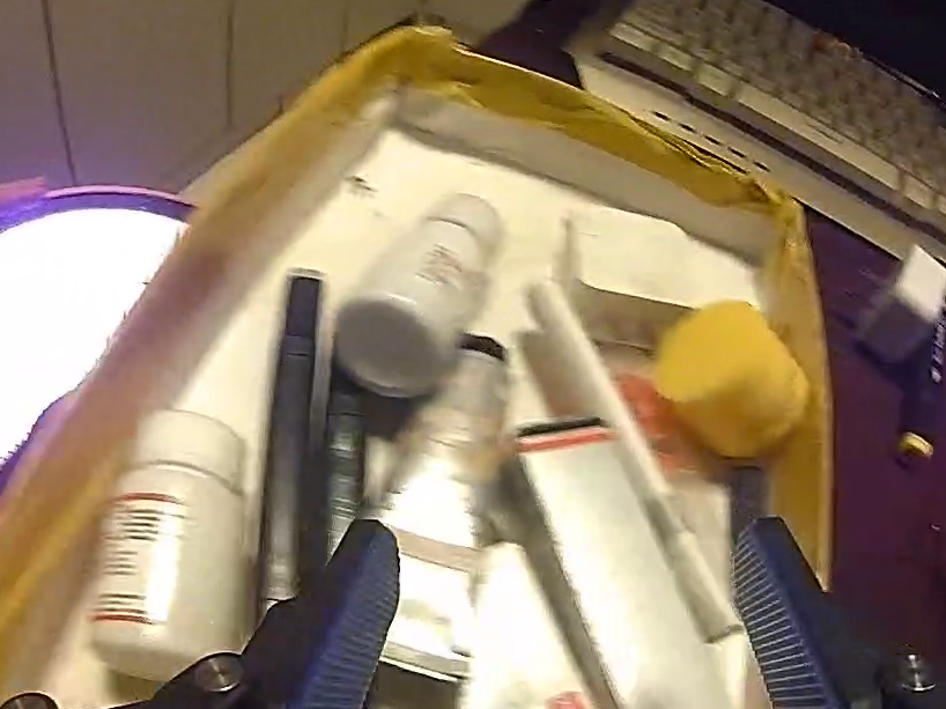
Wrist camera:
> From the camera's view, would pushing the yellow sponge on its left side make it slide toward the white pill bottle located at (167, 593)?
no
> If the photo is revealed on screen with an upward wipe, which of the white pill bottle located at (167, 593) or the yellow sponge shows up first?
the white pill bottle
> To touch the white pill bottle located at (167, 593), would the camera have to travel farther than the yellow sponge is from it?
no
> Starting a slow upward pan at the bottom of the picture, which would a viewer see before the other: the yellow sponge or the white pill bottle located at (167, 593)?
the white pill bottle
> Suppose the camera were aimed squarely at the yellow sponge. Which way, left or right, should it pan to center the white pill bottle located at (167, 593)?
left
